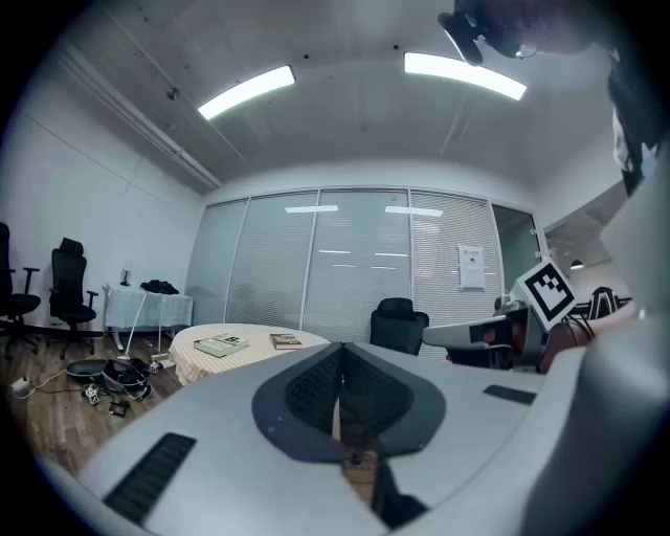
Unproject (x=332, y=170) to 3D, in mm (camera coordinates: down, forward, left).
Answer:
(-1306, 1918, 76)

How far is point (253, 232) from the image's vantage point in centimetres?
192.8

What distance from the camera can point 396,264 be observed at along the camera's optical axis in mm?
1550

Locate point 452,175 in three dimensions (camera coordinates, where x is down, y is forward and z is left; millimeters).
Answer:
(-1207, 1623, -1501)

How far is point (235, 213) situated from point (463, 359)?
2746 millimetres

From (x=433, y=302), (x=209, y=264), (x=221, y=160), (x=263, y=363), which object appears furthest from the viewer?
(x=221, y=160)

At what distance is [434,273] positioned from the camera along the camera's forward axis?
4.778 feet

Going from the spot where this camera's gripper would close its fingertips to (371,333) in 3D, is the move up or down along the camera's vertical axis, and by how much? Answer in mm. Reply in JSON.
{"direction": "down", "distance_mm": 543}

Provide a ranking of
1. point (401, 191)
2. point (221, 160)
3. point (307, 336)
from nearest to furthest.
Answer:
point (307, 336), point (401, 191), point (221, 160)

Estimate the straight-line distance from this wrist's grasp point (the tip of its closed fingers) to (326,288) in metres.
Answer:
1.527

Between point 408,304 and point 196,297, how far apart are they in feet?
9.204

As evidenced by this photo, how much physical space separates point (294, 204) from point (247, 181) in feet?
3.592

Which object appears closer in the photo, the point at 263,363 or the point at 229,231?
the point at 263,363

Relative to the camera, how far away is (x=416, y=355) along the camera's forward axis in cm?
102.6

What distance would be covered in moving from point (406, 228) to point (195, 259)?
3111mm

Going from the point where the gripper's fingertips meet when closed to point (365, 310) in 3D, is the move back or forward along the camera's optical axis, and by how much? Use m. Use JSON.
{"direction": "forward", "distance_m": 1.399}

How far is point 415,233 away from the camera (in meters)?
1.574

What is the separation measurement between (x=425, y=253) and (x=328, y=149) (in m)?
1.984

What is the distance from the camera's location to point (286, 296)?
1670 mm

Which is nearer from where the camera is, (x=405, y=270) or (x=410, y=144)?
(x=405, y=270)

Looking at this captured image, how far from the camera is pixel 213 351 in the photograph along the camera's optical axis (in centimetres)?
54.3

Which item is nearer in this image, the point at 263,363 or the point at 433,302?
the point at 263,363

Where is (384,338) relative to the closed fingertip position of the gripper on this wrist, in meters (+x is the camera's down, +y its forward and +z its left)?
(0.550, 1.126, -0.386)

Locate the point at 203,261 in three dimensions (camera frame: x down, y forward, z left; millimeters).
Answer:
(-95, 2005, 2074)

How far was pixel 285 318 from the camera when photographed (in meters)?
1.619

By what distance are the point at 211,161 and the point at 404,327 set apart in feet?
12.823

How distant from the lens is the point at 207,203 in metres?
2.255
